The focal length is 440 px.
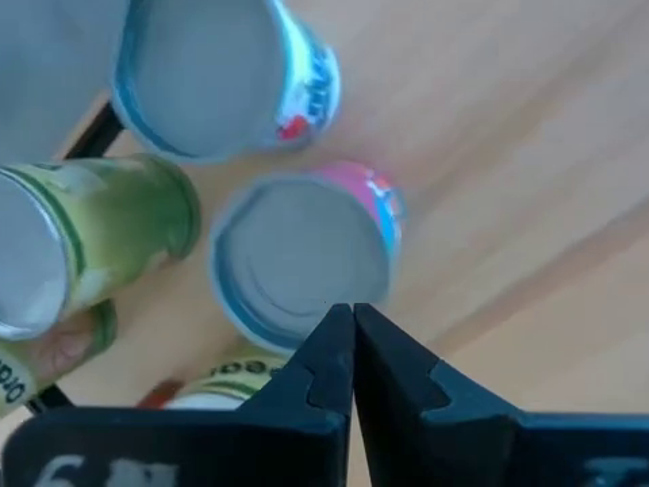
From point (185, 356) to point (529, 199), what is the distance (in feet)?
0.70

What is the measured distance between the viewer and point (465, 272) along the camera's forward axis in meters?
0.22

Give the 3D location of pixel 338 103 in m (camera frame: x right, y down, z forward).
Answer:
(0.007, -0.068, 0.213)

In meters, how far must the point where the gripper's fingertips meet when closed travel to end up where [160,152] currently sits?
0.09

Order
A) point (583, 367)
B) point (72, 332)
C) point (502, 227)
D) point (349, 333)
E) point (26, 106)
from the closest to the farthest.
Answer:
point (349, 333)
point (502, 227)
point (72, 332)
point (583, 367)
point (26, 106)

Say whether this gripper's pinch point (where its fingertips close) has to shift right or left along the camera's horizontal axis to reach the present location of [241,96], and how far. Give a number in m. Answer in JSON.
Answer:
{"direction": "left", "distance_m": 0.034}

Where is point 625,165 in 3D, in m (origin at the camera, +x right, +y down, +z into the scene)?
(0.131, -0.034, 0.194)

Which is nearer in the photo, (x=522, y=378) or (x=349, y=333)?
(x=349, y=333)

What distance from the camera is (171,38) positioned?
0.471 ft

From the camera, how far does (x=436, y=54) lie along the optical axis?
20.0cm

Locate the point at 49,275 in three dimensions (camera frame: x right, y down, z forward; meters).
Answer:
(-0.103, 0.012, 0.158)

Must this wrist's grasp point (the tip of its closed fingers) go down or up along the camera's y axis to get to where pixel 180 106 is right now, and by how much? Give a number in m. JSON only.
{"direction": "up", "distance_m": 0.068}

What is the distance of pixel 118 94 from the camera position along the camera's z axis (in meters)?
0.15

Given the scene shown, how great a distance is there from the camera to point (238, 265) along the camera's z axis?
184mm

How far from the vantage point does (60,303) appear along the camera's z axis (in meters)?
0.16

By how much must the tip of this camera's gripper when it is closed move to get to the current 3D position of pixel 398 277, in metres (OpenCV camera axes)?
(0.032, -0.002, 0.119)

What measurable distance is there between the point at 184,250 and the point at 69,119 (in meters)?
1.22

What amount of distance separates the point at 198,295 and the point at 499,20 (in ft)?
0.68

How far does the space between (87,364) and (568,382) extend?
0.31m

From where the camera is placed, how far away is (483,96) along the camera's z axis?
0.655ft

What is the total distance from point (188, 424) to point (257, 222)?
14.6 centimetres

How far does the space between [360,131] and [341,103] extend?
0.054 ft

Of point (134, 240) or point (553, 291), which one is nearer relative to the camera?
point (134, 240)

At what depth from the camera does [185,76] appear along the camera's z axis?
147mm

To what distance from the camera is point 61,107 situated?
1.22 m

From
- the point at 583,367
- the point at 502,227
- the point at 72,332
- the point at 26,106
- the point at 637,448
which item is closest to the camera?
the point at 637,448

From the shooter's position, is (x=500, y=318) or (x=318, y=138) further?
(x=500, y=318)
